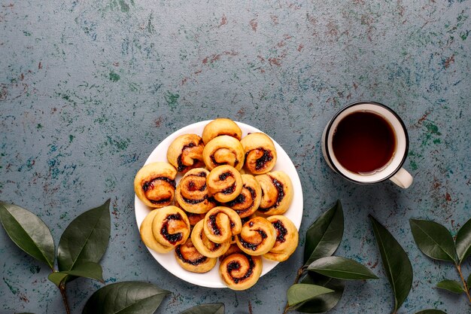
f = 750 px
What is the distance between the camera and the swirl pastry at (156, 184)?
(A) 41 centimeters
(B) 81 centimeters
B
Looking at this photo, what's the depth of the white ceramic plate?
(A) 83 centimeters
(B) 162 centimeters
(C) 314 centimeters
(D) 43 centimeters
A
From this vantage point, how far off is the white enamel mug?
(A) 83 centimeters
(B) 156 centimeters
A
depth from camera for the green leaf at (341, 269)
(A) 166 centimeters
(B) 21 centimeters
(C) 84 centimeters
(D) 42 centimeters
C
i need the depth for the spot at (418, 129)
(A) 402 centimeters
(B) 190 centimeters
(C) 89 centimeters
C
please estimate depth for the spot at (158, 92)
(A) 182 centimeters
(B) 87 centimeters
B
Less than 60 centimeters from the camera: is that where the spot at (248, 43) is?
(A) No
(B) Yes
A
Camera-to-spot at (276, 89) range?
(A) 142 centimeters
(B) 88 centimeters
B
